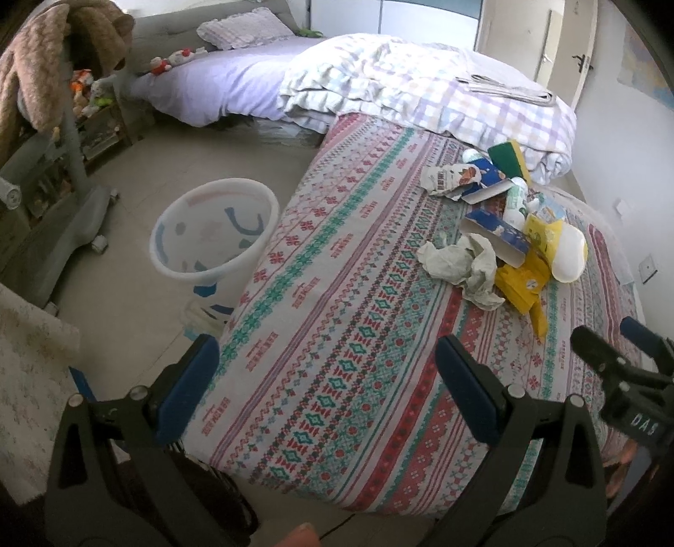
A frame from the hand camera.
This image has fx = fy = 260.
Which has more distance from the camera: point <144, 282> or the white bin at pixel <215, 229>?
Point <144, 282>.

Do you think the blue box at pixel <497, 236> or point <516, 356> is closer to the camera?
Point <516, 356>.

Distance from the green-yellow sponge at pixel <508, 158> to the blue box at pixel <497, 236>?
Around 0.191 m.

How much further away from here is the green-yellow sponge at pixel <508, 158> than point <349, 265>?
Around 0.057 m.

Which object has the greater depth, point <494, 148> or point <302, 259>?
Point <494, 148>.

Estimate how far from the lens point <295, 60> is.
Around 0.536 m.

What's the distance between the white bin at pixel <215, 229> and point <144, 282>?
Around 0.383 m.

Please compute the straight-line distance between point <494, 148> and point <502, 203>.
Around 0.098 m.

